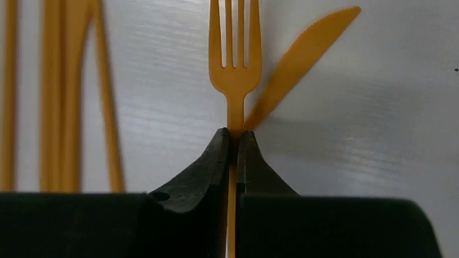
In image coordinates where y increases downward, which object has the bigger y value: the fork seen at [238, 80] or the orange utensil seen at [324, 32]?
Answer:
The fork.
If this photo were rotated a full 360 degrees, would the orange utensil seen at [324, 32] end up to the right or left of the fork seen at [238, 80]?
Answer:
Right.
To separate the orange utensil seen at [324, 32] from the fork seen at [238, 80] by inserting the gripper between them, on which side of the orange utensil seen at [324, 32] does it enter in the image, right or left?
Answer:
Left.
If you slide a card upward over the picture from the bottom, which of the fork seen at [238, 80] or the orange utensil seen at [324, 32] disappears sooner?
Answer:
The fork.
